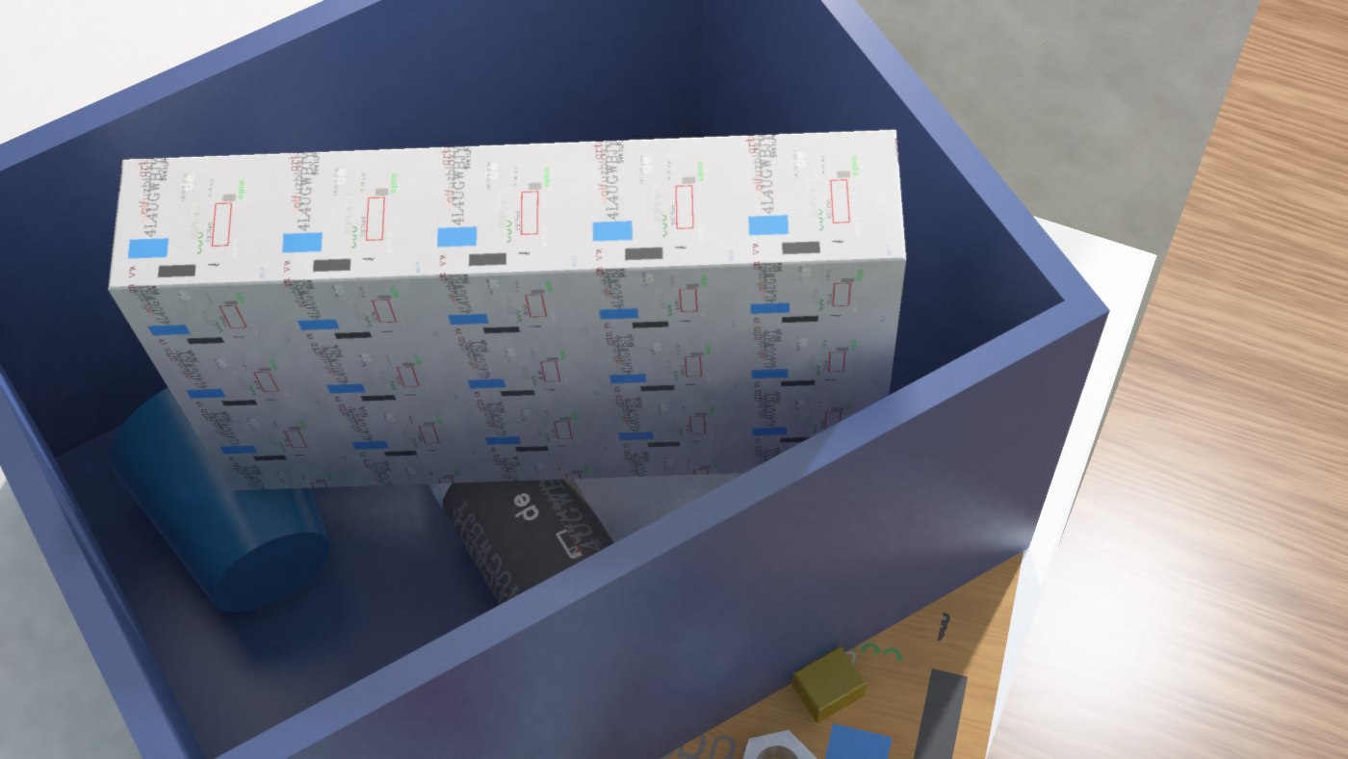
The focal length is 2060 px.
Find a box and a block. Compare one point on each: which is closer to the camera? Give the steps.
Box: pixel (515, 304), depth: about 77.3 cm
Block: pixel (829, 684), depth: about 94.8 cm
Comparison: 77.3 < 94.8
Closer: box
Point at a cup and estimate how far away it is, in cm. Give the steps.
Position in the image: (214, 518)
Edge pixels: (150, 399), (295, 590)
Apparent size = sqrt((295 - 150)^2 + (590 - 399)^2) = 240 px
Actual size: about 11.1 cm
Distance from the camera = focal length * actual size / apparent size = 2060 * 11.1 / 240 = 95.3 cm
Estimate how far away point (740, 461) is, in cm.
91.2
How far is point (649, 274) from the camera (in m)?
0.75
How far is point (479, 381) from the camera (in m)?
0.83
